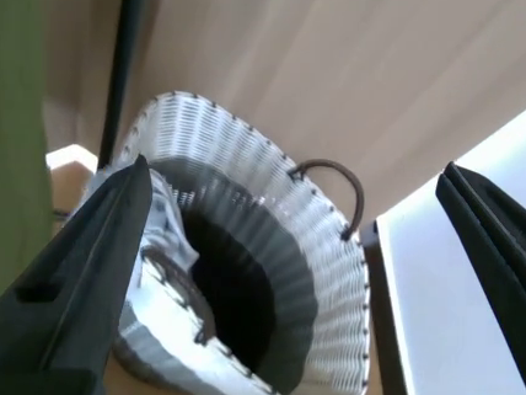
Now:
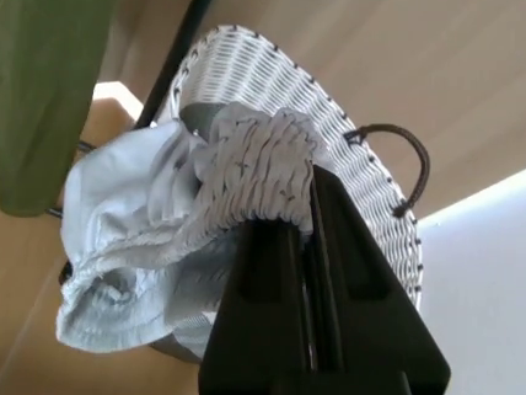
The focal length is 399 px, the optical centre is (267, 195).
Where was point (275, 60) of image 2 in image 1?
[216, 114]
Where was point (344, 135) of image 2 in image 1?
[288, 173]
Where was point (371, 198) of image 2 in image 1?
[322, 225]
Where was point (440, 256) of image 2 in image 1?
[410, 247]
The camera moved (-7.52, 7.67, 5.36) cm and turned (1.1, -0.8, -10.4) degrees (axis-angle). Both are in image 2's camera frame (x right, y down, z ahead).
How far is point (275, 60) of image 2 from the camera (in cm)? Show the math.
Same point in image 1: (216, 114)
Lens distortion: small
With the camera's turn undone = (216, 114) rotated by (-1.1, 0.8, 10.4) degrees = (236, 115)
Parallax in y = 115 - 60 = 55 px
Pixels from centre = 115 - 195 = -80 px
Depth = (focal length × move down - pixels from centre × move ahead) / parallax = (399 × 7.67 - (-80) × 5.36) / 55 = (3060.33 - (-428.8)) / 55 = 3489.13 / 55 = 63.4 cm
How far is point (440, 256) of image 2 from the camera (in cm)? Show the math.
Same point in image 1: (410, 247)
Lens distortion: small
With the camera's turn undone = (410, 247) rotated by (-1.1, 0.8, 10.4) degrees = (404, 281)
Parallax in x = 404 - 440 = -36 px
Pixels from centre = 404 - 267 = 137 px
Depth = (focal length × move right - pixels from centre × move ahead) / parallax = (399 × (-7.52) - 137 × 5.36) / (-36) = (-3000.48 - 734.32) / (-36) = -3734.8 / (-36) = 103.7 cm
